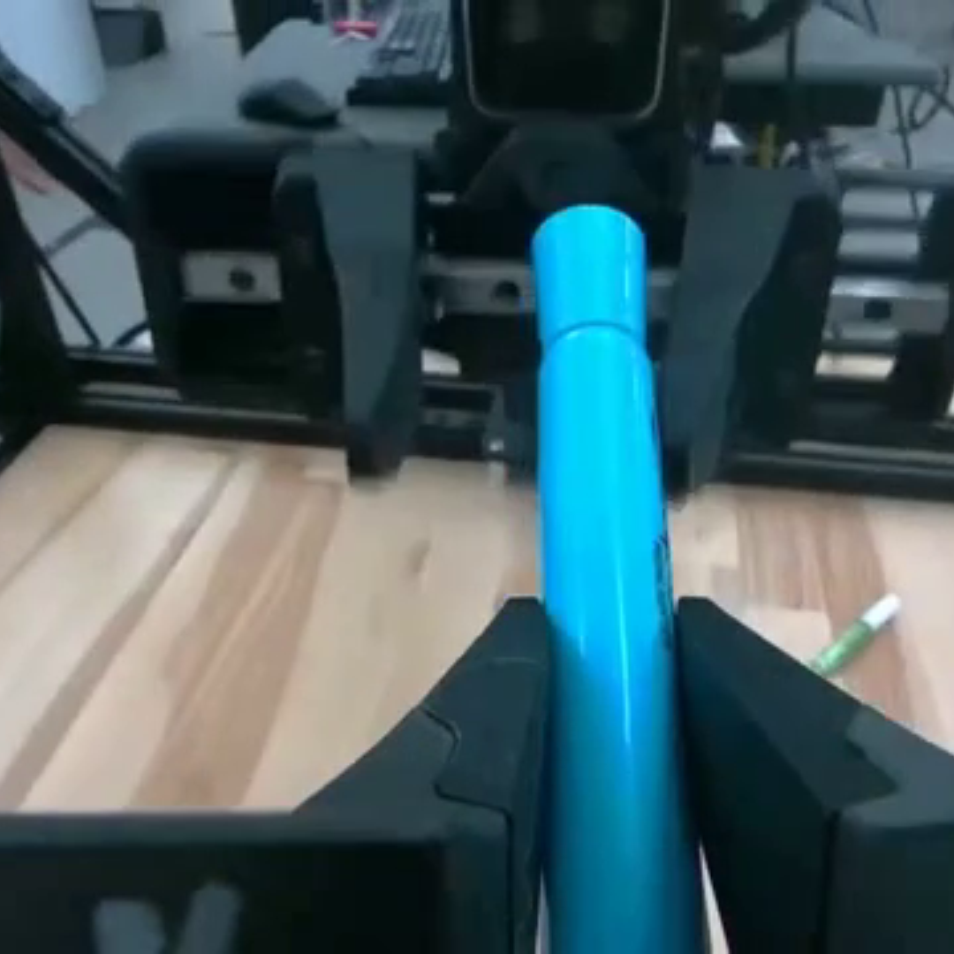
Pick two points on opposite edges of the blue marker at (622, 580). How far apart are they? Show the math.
Physical size: about 1.4 cm
Edge pixels: (544, 584), (669, 578)
Apparent size = sqrt((669 - 544)^2 + (584 - 578)^2) = 125 px
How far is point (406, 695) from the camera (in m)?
0.403
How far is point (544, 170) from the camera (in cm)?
18.6
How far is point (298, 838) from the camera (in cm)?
3.5
